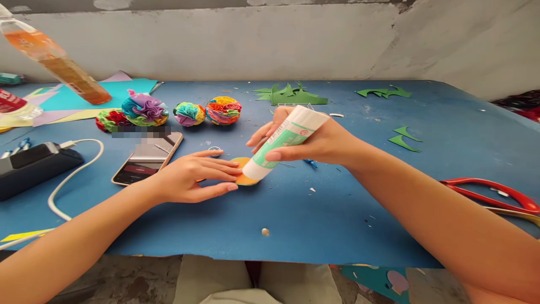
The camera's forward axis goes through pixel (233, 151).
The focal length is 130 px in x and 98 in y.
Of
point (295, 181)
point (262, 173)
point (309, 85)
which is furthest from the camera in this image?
point (309, 85)

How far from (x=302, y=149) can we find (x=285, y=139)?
18 mm

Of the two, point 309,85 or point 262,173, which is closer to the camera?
point 262,173

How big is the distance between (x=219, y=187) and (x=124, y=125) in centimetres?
32.2

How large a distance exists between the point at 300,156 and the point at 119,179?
292 mm

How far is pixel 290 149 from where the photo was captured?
11.6cm

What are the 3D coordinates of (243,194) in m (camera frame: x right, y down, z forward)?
(0.016, 0.094, 0.218)

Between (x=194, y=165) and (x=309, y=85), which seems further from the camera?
(x=309, y=85)

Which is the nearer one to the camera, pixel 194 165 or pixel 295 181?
pixel 194 165

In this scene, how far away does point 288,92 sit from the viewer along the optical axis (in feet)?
1.254

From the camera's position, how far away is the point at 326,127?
0.128 metres

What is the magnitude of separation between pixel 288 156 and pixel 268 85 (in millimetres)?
441

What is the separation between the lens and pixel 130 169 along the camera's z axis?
0.808 ft

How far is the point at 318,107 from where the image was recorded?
1.198 feet

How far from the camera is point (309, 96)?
0.371 metres

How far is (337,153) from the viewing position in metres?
0.124

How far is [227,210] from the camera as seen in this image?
20.4 cm

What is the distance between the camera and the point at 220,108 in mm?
270

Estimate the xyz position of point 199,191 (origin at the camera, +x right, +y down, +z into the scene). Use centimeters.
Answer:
(-4.1, 6.4, 16.2)

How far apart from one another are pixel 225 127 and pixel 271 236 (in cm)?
28.5

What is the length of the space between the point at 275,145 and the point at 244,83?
44.5 centimetres

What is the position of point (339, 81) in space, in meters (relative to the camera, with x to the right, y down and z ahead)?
(0.373, -0.320, 0.468)

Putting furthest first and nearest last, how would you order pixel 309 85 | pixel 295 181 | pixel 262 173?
pixel 309 85 > pixel 295 181 > pixel 262 173
